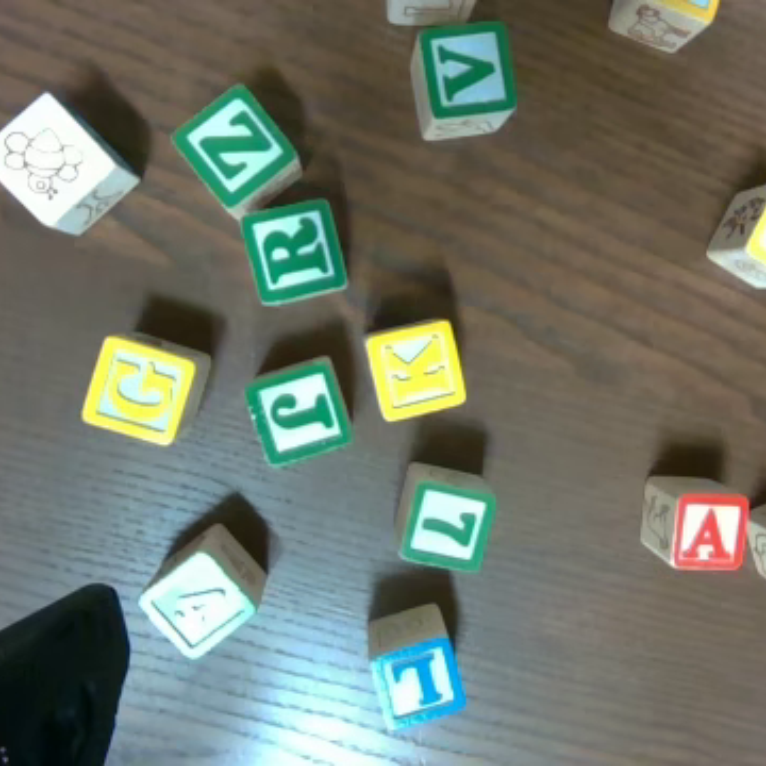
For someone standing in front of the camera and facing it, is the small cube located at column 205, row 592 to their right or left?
right

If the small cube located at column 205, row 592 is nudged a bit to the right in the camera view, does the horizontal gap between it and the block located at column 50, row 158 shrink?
no

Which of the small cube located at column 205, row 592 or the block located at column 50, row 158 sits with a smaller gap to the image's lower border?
the small cube

